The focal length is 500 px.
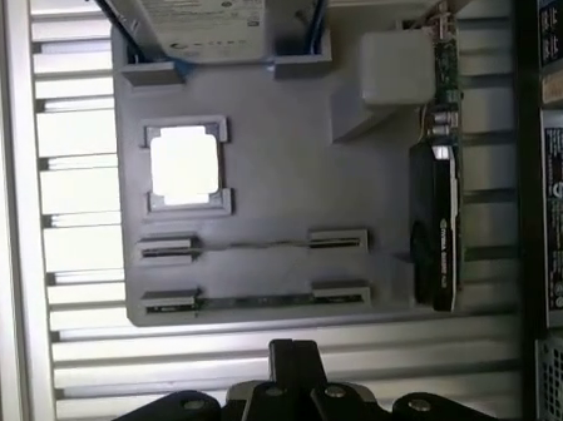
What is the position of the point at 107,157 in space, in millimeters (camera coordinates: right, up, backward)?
(-119, 37, -332)

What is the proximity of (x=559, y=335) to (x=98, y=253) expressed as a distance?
0.31 metres

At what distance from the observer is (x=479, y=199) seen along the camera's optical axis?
0.35 meters

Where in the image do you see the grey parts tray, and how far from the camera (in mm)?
(282, 161), 328 mm

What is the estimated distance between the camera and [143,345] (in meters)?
0.34

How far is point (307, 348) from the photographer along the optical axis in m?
0.14

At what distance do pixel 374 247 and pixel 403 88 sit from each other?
157 millimetres

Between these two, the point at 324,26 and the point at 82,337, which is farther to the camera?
the point at 82,337

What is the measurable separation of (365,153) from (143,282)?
171mm

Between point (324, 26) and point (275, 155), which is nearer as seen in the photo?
point (324, 26)

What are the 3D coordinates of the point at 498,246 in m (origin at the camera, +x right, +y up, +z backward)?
(0.149, -0.025, -0.347)

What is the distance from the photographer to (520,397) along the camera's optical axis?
0.35 m

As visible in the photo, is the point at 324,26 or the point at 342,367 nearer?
the point at 324,26

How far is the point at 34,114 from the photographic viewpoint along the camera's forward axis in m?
0.33

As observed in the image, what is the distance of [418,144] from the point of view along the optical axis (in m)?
0.29

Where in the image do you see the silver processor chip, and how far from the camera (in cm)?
[188,166], 31.2 cm

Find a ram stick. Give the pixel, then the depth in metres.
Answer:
(253, 301), 0.328 metres

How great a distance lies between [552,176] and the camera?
32.7cm

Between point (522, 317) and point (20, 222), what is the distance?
0.35m

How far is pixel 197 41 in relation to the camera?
0.28 m
